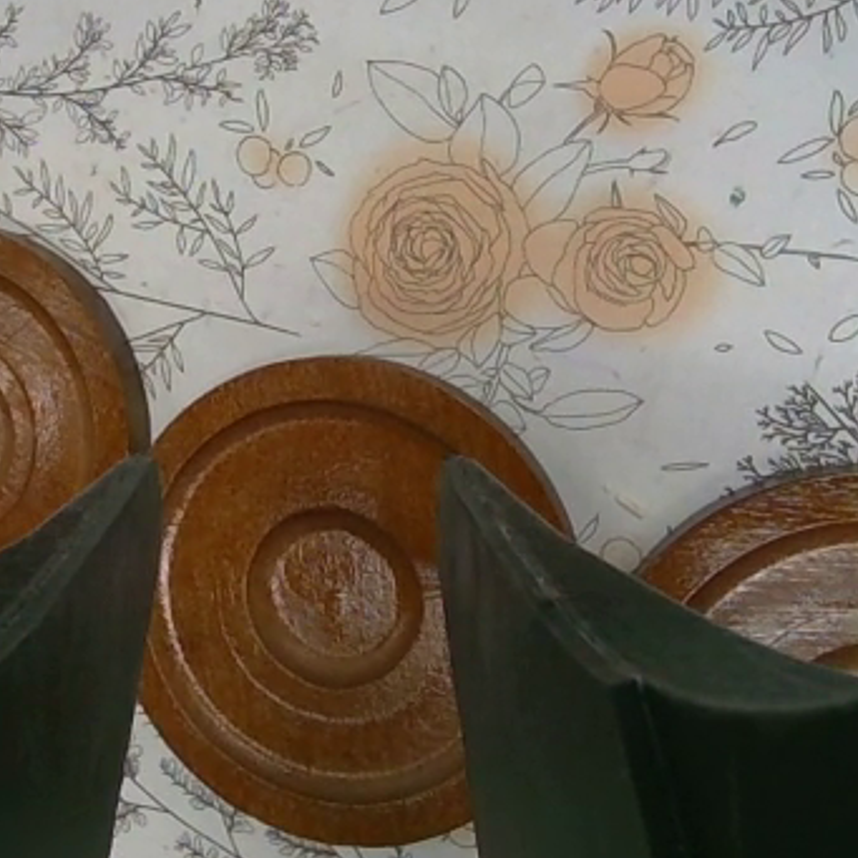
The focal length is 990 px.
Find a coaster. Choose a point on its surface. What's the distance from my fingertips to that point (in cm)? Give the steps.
Where the fingertips would meet: at (296, 480), depth: about 14.9 cm
Coaster: at (295, 675), depth: about 22.6 cm
Forward = object depth - fingertip depth = 22.6 - 14.9 = 7.7 cm
Right of the fingertips: about -0.1 cm
Down from the fingertips: about 5.5 cm
Total distance = sqrt(forward^2 + right^2 + down^2) = sqrt(7.7^2 + (-0.1)^2 + 5.5^2) = 9.5 cm
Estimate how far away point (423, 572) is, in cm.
21.6
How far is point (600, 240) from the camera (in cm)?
21.0
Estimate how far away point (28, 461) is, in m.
0.249
